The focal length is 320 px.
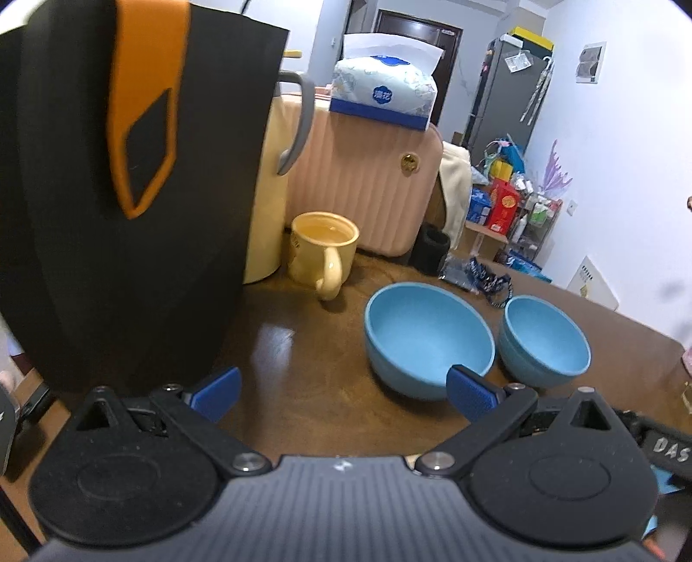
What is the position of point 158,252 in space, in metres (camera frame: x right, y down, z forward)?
(-0.114, -0.022, 0.174)

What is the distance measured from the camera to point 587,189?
1475 mm

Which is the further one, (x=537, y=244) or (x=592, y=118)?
(x=537, y=244)

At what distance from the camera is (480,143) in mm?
2695

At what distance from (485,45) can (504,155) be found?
103.20 inches

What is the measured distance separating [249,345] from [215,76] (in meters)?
0.291

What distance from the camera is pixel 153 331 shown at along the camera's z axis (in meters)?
0.188

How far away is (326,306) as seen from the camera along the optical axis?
17.72 inches

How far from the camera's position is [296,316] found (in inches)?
16.69

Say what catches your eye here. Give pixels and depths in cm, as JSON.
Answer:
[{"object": "ribbed pink suitcase", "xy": [358, 190], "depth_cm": 50.0}, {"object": "black paper bag", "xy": [116, 209], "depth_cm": 12.4}, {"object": "pale yellow jug", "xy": [267, 215], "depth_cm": 40.2}, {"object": "tissue pack", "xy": [385, 93], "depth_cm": 38.3}, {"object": "wooden table", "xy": [302, 359], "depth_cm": 37.0}, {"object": "yellow mug", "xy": [325, 250], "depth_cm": 42.9}]

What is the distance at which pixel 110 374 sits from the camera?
0.475 feet

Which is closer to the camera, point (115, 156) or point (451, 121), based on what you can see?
point (115, 156)

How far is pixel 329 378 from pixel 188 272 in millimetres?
201

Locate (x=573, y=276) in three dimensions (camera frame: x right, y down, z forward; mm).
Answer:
(1272, -62, 1477)

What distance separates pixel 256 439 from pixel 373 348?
146 millimetres

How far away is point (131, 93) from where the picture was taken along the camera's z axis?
9.9cm

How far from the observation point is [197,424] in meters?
0.072
